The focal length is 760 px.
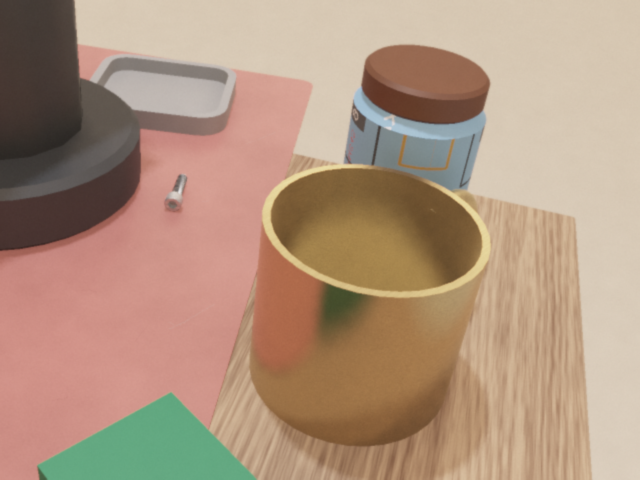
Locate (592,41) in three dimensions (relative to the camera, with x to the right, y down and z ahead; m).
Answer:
(1.239, -0.903, 3.459)

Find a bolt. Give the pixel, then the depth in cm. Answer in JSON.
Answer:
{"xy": [176, 194], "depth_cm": 40.7}

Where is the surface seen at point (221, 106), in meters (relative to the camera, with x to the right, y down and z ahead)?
(-0.063, -0.086, 0.488)

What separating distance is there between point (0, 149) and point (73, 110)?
42mm

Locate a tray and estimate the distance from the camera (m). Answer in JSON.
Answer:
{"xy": [171, 92], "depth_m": 0.518}

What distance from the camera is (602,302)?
1.878 metres

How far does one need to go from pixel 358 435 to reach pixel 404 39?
306.2cm

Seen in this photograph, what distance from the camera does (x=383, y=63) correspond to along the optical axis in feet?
1.155

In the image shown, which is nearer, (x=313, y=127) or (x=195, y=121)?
(x=195, y=121)

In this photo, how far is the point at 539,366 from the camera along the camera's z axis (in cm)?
34.7

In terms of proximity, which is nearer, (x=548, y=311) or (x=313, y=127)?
(x=548, y=311)

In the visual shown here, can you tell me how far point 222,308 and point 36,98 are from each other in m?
0.133

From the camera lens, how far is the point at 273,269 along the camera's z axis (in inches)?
10.76

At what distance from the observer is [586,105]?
285.8 centimetres

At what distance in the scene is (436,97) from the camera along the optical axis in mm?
332

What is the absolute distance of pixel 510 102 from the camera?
2.797 meters

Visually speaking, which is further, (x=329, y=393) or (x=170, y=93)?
(x=170, y=93)

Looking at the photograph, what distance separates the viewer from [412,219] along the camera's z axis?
0.329 m

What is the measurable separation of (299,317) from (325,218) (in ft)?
0.236
